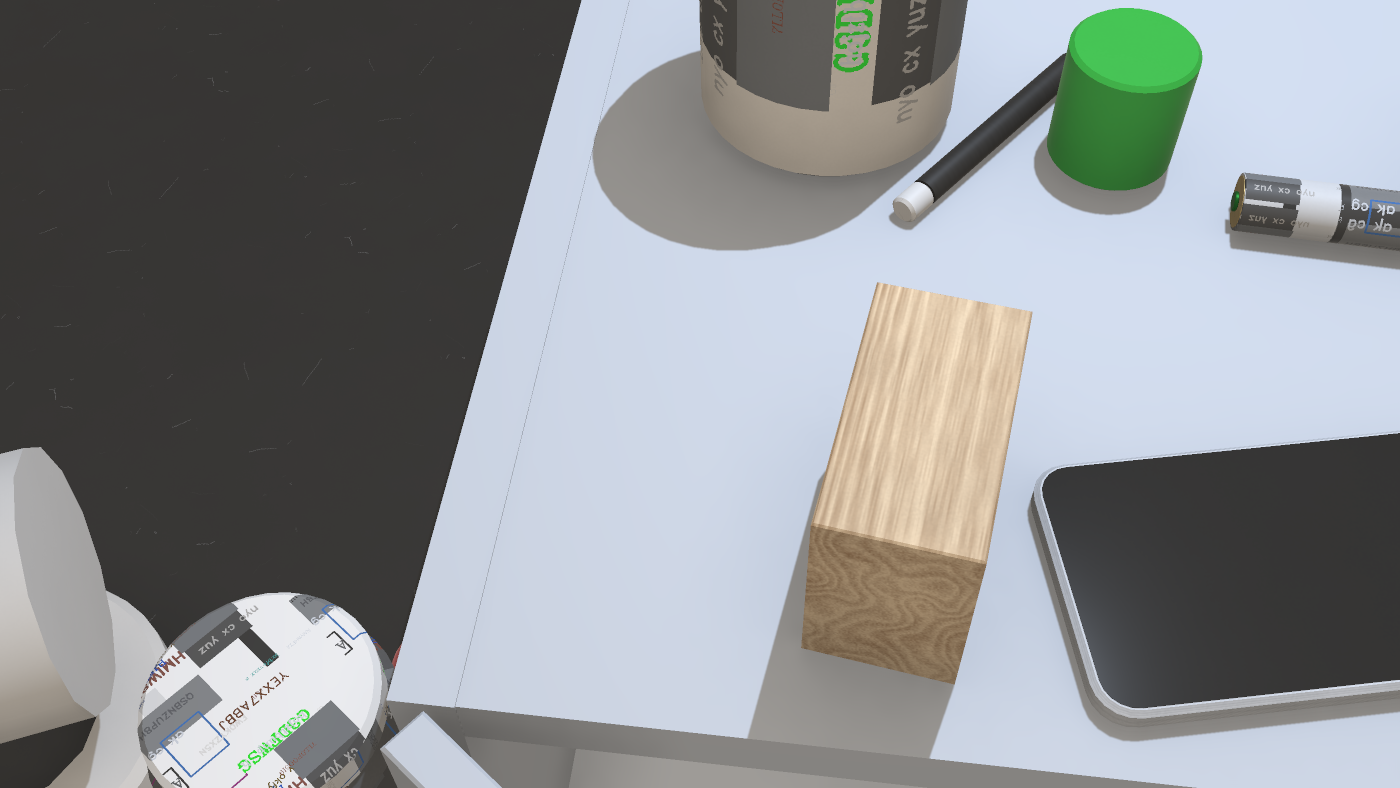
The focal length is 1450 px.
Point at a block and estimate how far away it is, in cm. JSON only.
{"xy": [914, 482], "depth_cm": 33.3}
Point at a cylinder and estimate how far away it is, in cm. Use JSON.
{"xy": [1122, 98], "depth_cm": 44.2}
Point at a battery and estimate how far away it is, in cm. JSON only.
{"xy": [1316, 211], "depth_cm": 44.4}
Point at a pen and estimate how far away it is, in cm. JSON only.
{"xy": [979, 144], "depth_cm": 47.5}
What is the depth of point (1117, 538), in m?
0.382
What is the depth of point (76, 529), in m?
0.536
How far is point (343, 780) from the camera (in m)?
0.433
